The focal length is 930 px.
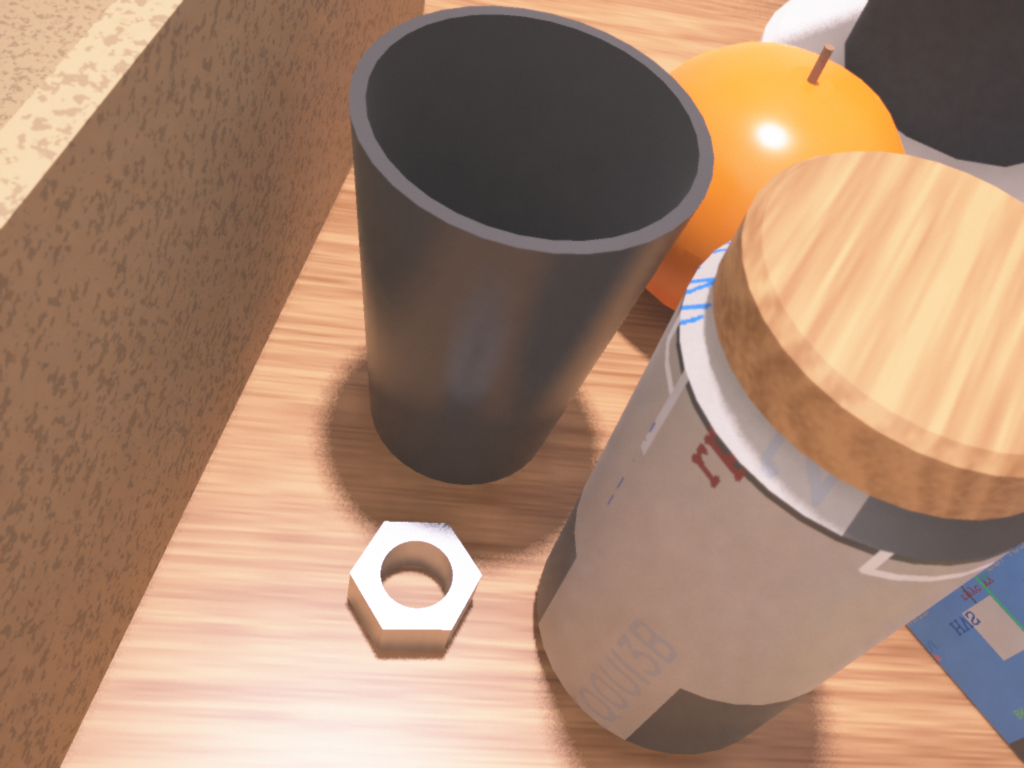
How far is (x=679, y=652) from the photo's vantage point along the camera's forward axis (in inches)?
6.53

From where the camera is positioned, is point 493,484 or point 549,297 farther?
point 493,484

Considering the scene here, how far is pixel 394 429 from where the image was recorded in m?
0.229

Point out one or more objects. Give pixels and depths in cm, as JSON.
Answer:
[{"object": "nut", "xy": [428, 555], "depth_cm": 21.9}, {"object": "cup", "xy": [519, 166], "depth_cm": 22.2}]

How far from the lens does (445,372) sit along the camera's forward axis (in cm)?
19.4

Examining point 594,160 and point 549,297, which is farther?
point 594,160

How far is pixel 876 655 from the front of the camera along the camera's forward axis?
23.5 centimetres

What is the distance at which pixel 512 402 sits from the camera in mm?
202

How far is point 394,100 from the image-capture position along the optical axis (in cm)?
19.1

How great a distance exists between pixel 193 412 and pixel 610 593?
0.329 ft

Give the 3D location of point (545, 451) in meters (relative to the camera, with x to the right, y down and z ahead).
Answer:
(0.009, 0.018, 0.251)

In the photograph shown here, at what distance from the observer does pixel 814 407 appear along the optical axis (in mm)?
116

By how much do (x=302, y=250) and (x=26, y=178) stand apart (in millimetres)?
151

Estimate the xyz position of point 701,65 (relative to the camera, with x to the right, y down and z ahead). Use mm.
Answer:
(51, -85, 250)

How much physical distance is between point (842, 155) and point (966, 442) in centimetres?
5.0

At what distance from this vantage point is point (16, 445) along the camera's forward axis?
12.9cm

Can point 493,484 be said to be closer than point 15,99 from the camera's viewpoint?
Yes

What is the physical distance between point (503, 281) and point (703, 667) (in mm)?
77
